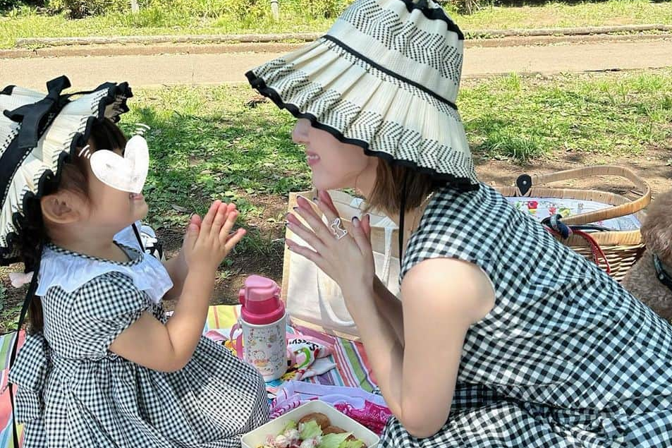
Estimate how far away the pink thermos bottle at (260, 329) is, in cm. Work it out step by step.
Edges: (262, 276), (265, 382)
Actual span ≈ 36.7 cm
Span in pixels = sqrt((265 - 262)^2 + (382 - 276)^2) = 106 px
Focal length ≈ 740 px
Distance = focal length * actual span / span in pixels = 740 * 36.7 / 106 = 256.2 cm
